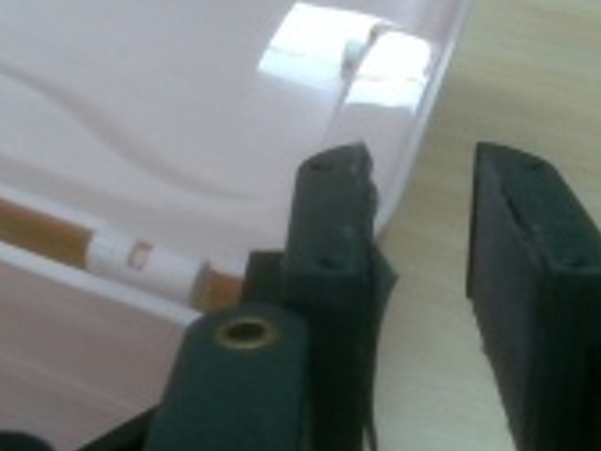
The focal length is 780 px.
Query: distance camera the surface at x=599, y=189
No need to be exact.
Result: 277 millimetres.
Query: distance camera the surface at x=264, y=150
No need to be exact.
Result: 182 millimetres.
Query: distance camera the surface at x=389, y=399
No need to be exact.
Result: 251 millimetres.
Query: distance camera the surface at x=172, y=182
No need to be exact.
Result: 179 millimetres.
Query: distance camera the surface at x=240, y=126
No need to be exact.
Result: 186 millimetres.
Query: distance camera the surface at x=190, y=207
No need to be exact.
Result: 175 millimetres.
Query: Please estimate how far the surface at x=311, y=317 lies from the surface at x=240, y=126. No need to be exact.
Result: 117 millimetres.
